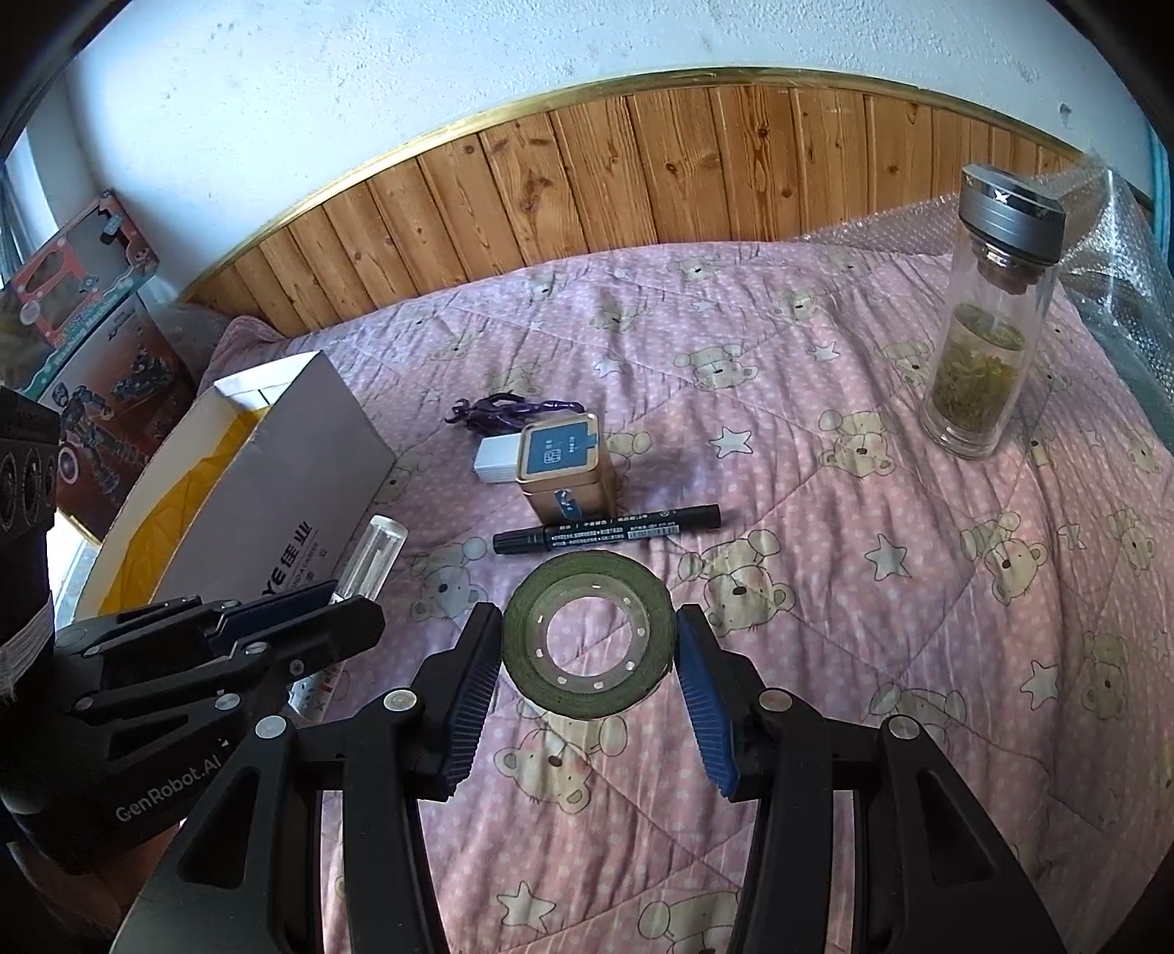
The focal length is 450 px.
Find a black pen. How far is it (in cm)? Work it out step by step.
Location: (690, 518)
Edge pixels: (493, 545), (720, 515)
Apparent span = sqrt((720 - 493)^2 + (545 - 515)^2) = 229 px
Physical span ≈ 13.4 cm
Distance from the camera = focal length * physical span / apparent span = 450 * 13.4 / 229 = 26.3 cm
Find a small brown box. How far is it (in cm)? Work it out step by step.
Location: (564, 461)
Edge pixels: (556, 420), (572, 521)
Apparent span = sqrt((572 - 556)^2 + (521 - 420)^2) = 102 px
Physical span ≈ 6.0 cm
Distance from the camera = focal length * physical span / apparent span = 450 * 6.0 / 102 = 26.5 cm
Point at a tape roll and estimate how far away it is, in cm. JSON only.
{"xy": [605, 574], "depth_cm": 12.7}
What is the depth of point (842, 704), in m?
0.17
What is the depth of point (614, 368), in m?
0.36
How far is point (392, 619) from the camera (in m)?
0.27
